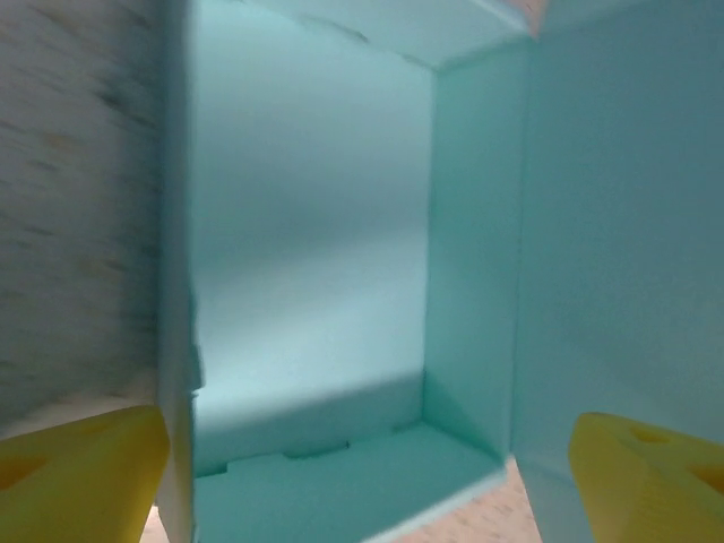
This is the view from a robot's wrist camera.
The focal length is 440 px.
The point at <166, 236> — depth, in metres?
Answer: Around 0.114 m.
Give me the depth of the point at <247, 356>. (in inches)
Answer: Close to 5.2 in.
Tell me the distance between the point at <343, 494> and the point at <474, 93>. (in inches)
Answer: Straight line: 5.6 in.
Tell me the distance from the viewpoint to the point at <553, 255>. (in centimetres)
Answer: About 13.8 cm.
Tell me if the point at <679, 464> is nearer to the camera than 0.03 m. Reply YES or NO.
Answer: NO
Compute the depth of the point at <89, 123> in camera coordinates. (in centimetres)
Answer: About 10.6 cm.
